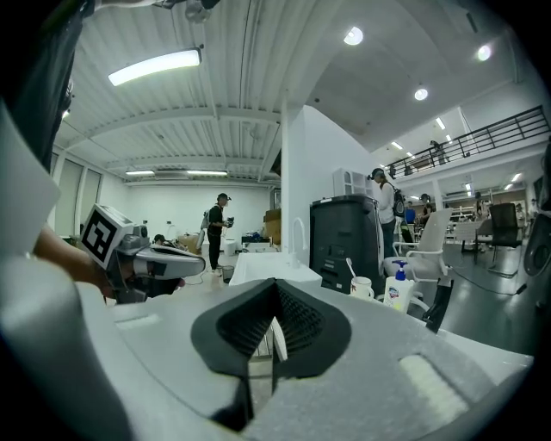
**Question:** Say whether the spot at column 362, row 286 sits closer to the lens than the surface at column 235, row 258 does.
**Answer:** yes

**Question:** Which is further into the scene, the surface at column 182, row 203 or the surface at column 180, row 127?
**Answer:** the surface at column 182, row 203

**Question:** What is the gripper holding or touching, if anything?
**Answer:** There seems to be a thin, pale object between the dark gripper jaws, but it isn't clear what it is.

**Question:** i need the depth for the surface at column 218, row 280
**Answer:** 2.15 m

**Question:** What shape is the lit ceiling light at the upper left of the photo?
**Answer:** Long and rectangular

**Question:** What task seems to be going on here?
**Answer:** It isn't clear what the exact task is, but a gripper is being used at a table or counter in a large indoor workspace.

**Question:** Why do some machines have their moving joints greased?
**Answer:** Grease reduces friction and wear between the moving parts.

